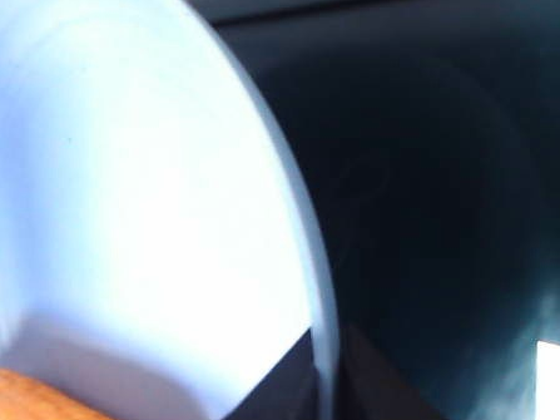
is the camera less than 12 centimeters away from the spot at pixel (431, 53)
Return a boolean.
false
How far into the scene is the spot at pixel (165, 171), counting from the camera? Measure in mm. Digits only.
158
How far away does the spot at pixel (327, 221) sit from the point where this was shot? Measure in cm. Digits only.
19.0
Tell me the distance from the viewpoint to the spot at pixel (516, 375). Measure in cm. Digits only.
15.2
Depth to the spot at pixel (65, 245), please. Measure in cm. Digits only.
19.9
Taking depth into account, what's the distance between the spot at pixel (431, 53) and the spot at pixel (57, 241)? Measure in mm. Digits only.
139
